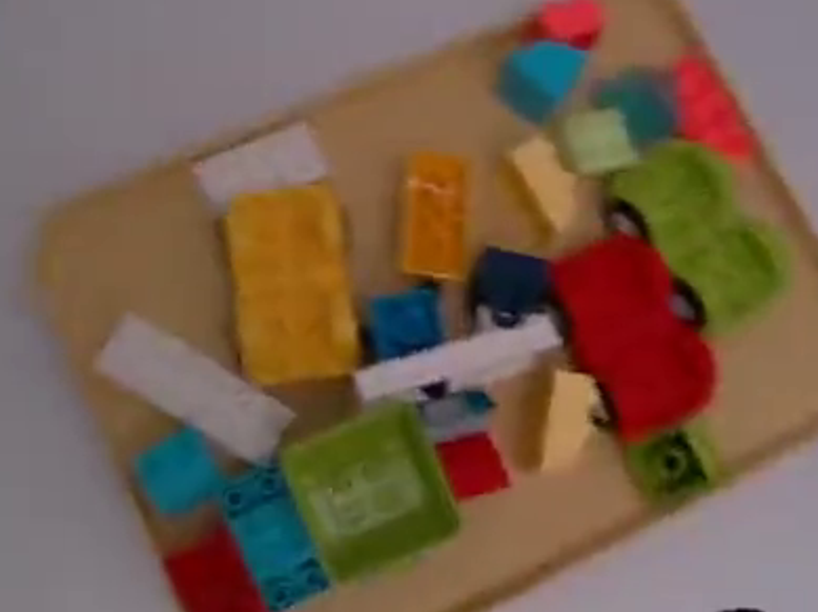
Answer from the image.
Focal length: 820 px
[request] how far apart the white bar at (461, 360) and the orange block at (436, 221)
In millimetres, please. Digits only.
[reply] 77
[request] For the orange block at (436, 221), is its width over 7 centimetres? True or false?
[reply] False.
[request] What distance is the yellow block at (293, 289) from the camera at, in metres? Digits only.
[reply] 0.392
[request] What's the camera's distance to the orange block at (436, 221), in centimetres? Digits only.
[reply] 40.9
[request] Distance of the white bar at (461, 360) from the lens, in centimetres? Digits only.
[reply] 37.5
